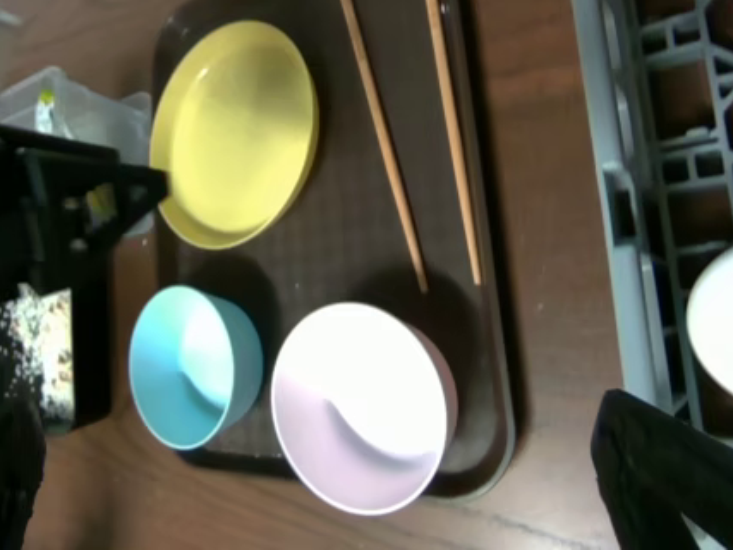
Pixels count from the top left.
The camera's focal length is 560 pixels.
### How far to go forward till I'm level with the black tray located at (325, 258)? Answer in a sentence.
The black tray located at (325, 258) is 28.6 cm ahead.

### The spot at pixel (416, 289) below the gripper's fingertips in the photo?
No.

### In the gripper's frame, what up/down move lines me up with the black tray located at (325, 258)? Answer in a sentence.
The up/down move of the end effector in its own frame that lines it up with the black tray located at (325, 258) is 10.8 cm down.

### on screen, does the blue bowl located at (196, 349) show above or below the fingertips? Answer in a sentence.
In the image, the blue bowl located at (196, 349) is above the fingertips.

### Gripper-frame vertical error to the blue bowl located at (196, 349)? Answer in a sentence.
The up/down move of the end effector in its own frame that lines it up with the blue bowl located at (196, 349) is 21.0 cm down.

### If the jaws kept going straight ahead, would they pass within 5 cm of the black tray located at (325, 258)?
no

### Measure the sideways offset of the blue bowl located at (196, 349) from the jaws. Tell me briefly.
Probably 9.6 cm left.

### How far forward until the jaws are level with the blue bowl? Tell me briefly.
The blue bowl: 31.6 cm.

